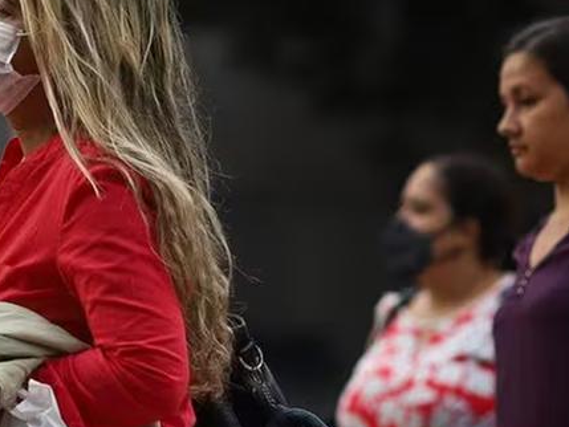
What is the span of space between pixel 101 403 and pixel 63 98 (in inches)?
18.9

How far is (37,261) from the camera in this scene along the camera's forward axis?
8908 mm

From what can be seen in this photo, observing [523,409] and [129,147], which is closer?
[129,147]

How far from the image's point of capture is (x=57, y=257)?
8.83 metres

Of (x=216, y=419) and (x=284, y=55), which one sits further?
(x=284, y=55)

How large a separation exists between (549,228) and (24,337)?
11.2 feet

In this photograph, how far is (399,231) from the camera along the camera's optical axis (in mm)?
14144

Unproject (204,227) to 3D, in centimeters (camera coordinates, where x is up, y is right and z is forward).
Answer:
(-2, -11, 898)

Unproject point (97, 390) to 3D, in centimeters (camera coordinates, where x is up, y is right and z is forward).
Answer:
(-23, -25, 872)

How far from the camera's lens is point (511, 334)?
39.1 feet

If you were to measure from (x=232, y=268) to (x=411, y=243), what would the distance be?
15.0 feet

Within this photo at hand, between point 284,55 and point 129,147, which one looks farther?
point 284,55

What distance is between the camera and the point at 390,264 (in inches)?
557

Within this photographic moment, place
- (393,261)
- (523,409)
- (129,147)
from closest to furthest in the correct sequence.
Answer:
1. (129,147)
2. (523,409)
3. (393,261)

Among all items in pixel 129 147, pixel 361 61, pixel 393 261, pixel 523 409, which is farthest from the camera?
pixel 361 61

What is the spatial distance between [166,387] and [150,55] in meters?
0.60

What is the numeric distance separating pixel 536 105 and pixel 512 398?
56 centimetres

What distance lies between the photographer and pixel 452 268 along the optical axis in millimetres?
14146

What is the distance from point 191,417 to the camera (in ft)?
30.1

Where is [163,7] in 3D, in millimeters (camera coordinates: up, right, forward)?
(286, -167, 9136)

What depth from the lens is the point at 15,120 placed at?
30.4 feet

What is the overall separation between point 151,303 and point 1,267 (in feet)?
1.17

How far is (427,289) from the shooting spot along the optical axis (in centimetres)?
1425
